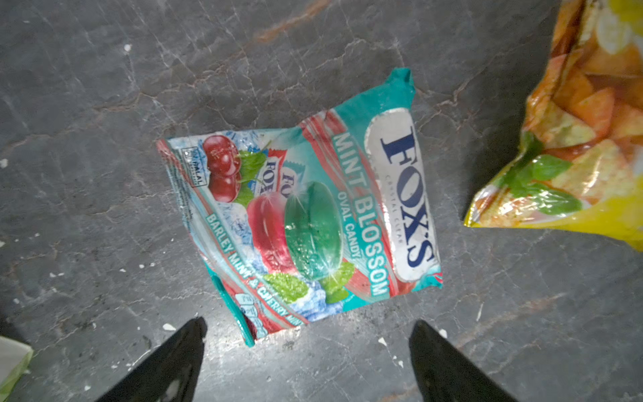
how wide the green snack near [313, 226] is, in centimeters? Around 2.9 cm.
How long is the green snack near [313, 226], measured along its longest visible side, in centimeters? Around 4.8 cm.
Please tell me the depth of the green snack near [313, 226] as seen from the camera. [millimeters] Around 116 mm.
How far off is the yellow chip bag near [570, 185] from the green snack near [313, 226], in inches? Around 5.6 in.
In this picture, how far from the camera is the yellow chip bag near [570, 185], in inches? Around 4.8 in.
